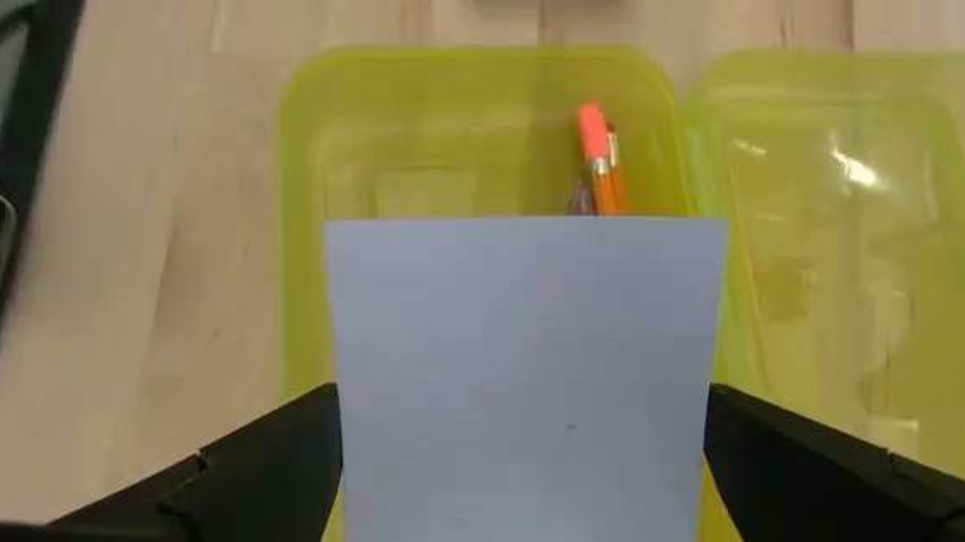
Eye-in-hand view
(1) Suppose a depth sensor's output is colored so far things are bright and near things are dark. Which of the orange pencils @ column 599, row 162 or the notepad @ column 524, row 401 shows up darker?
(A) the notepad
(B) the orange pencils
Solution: A
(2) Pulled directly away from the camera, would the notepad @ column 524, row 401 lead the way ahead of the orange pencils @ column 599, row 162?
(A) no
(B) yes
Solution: A
